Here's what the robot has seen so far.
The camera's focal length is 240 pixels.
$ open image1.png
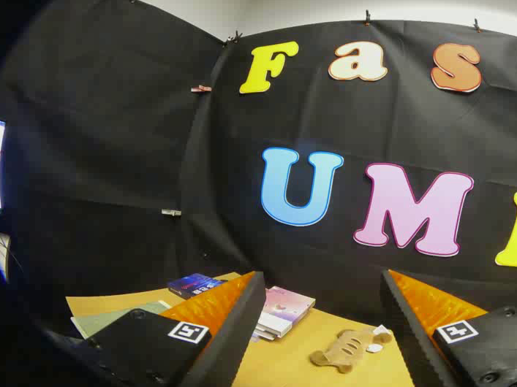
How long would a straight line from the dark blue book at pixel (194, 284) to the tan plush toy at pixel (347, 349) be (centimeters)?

57.3 cm

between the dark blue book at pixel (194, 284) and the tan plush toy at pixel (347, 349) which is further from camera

The dark blue book

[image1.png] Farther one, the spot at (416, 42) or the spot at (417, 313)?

The spot at (416, 42)

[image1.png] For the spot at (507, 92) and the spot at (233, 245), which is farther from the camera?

The spot at (233, 245)

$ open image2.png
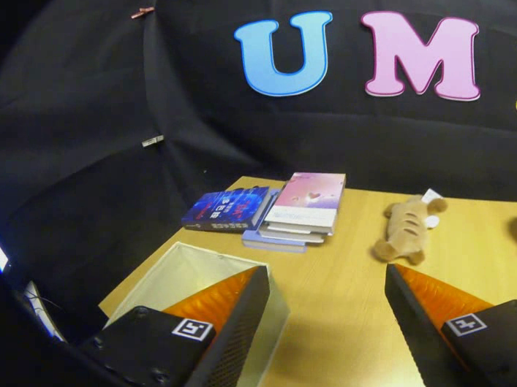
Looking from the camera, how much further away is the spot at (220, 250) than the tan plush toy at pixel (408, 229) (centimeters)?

18.8 cm

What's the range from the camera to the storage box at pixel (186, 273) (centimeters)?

44.5 cm

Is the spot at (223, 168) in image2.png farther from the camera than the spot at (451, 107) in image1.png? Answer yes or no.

Yes

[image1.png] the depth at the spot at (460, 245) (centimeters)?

53.2 cm

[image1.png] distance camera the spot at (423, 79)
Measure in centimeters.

60.7 cm

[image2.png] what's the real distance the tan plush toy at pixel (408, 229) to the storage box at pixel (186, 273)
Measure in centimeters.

47.4 cm

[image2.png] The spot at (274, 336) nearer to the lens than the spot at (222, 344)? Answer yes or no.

No

